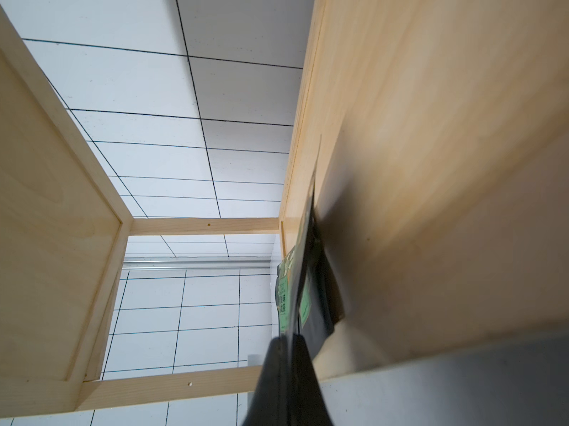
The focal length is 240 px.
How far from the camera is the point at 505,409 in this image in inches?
2.32

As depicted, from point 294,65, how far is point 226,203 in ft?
1.000

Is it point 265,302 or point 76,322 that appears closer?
point 76,322

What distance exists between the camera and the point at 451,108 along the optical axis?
49 mm

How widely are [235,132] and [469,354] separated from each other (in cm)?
34.1

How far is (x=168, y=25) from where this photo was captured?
0.238 m

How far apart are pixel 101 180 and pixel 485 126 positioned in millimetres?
303

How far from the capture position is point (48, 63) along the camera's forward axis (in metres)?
0.264

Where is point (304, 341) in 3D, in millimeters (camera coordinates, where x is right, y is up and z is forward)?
(7, -44, 88)

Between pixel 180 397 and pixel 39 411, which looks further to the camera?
pixel 180 397

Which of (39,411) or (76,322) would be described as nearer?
(39,411)

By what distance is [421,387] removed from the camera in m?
0.088

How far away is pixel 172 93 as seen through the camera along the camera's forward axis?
298mm

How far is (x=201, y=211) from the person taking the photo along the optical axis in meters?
0.532

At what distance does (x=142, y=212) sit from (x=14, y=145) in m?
0.396

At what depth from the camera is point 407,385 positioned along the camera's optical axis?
0.096 m

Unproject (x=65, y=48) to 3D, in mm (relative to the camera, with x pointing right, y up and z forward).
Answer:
(-229, 162, 253)
